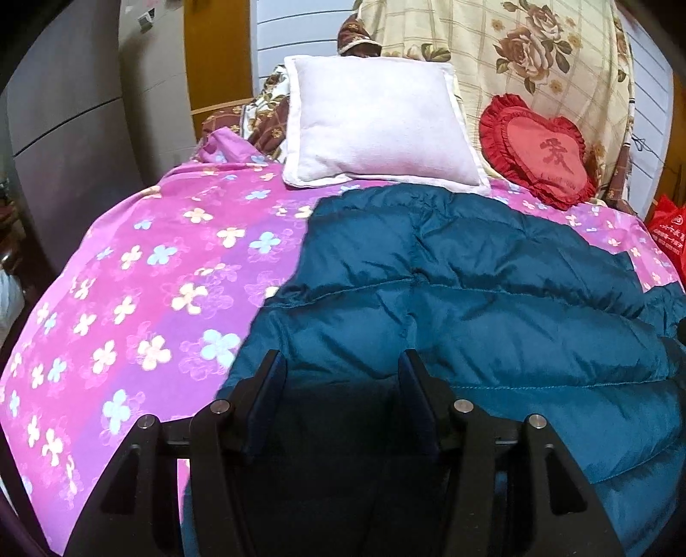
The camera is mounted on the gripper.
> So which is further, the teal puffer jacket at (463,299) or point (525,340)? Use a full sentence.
Of the teal puffer jacket at (463,299) and point (525,340), the more remote from the camera is the teal puffer jacket at (463,299).
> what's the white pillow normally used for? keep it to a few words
Resting your head on
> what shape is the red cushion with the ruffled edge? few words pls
Heart-shaped
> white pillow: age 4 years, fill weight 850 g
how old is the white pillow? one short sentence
The white pillow is 4 years old.
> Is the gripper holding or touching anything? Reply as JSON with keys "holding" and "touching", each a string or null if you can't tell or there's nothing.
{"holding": null, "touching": "teal puffer item"}
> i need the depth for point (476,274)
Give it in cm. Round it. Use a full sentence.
The range from the camera to point (476,274) is 13 cm.
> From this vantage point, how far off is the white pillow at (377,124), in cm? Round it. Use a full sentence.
From the lens, the white pillow at (377,124) is about 42 cm away.
